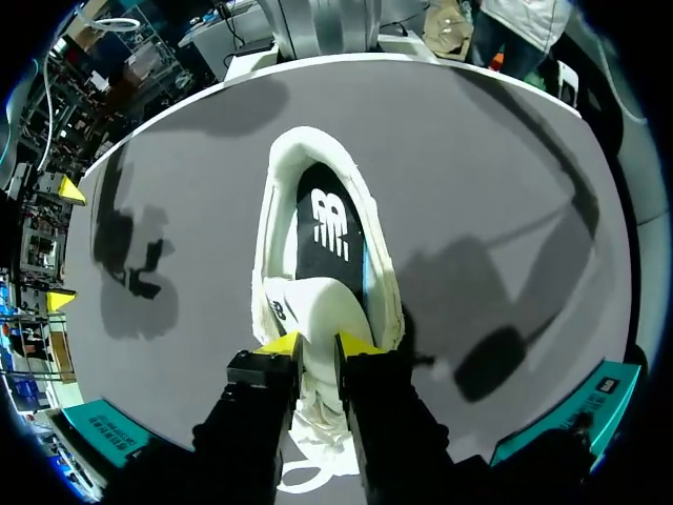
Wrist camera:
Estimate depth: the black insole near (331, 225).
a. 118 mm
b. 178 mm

b

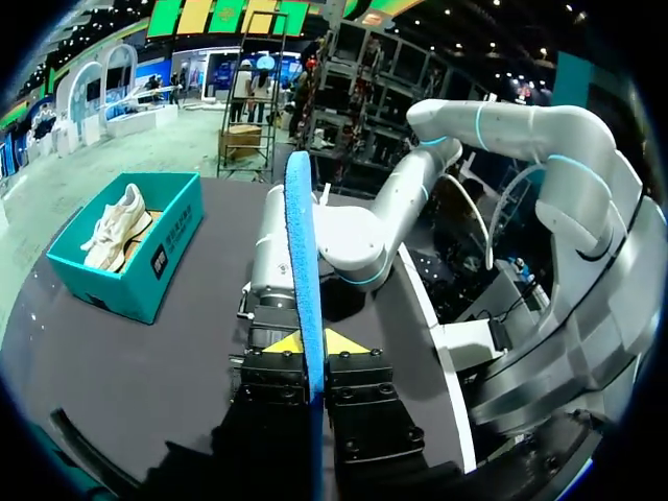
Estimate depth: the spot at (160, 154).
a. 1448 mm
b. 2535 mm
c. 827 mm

b

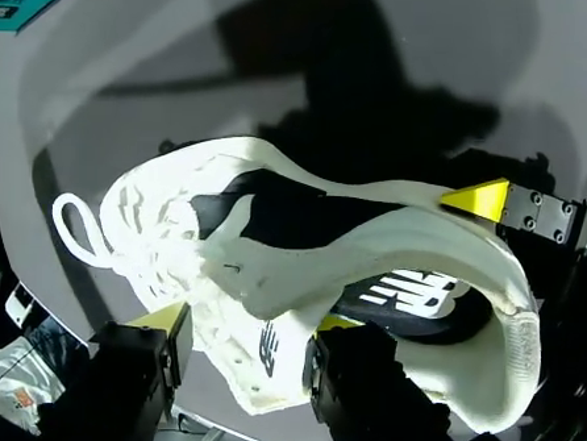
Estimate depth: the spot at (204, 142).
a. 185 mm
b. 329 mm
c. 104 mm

a

